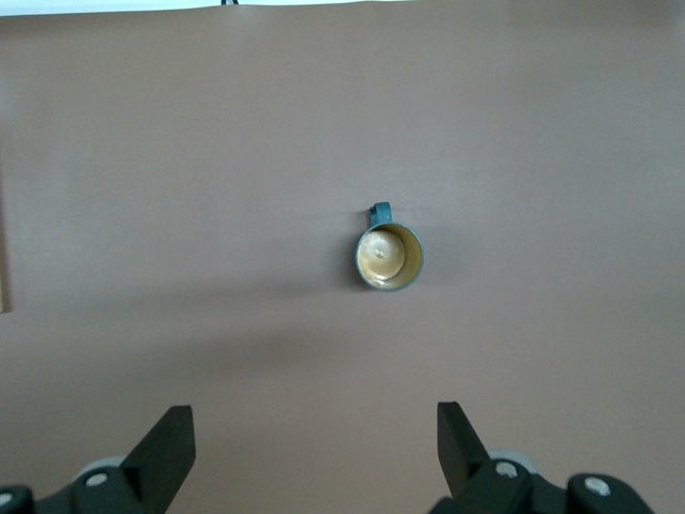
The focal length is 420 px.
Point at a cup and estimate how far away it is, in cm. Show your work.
Pixel: (389, 254)
Endpoints: (366, 230), (411, 282)
Apparent span = √((411 − 366)² + (282 − 230)²) = 69 px
Actual span ≈ 9.8 cm
Depth = focal length × actual span ÷ apparent span = 420 × 9.8 ÷ 69 = 59.7 cm
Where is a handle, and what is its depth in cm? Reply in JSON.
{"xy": [381, 213], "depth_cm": 52.6}
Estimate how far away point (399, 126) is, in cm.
57.8
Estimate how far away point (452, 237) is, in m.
0.59
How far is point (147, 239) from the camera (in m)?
0.57
